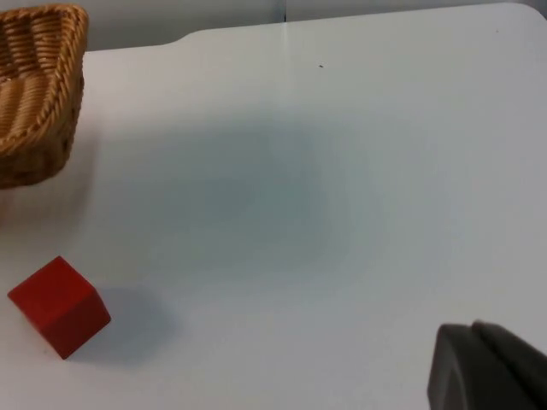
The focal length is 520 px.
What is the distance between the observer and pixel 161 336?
43.0 centimetres

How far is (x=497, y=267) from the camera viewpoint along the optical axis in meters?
0.458

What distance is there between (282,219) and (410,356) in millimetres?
175

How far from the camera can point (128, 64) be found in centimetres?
69.7

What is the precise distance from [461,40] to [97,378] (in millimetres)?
602

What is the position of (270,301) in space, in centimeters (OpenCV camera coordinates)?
(-0.2, 7.0, 44.6)

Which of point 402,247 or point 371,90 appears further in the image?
point 371,90

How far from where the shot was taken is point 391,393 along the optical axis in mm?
390

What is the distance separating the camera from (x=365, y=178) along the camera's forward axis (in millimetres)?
537

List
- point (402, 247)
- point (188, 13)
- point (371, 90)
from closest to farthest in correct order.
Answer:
point (402, 247)
point (371, 90)
point (188, 13)

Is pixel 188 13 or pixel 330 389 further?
pixel 188 13

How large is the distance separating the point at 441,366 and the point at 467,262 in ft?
1.226

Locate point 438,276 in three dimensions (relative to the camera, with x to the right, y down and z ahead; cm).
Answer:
(14.4, 4.9, 45.5)

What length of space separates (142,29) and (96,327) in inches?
19.60

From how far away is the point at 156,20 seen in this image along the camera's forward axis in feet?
2.475

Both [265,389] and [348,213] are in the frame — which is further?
[348,213]

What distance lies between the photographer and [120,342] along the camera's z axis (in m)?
0.428

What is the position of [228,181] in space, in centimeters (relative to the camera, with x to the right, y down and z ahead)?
(-4.6, -4.0, 54.4)

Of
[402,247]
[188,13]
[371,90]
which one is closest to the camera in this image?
[402,247]

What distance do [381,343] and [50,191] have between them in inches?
14.41

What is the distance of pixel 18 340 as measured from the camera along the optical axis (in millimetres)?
435

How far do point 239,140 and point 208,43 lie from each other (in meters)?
0.211

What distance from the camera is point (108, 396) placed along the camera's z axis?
399 millimetres
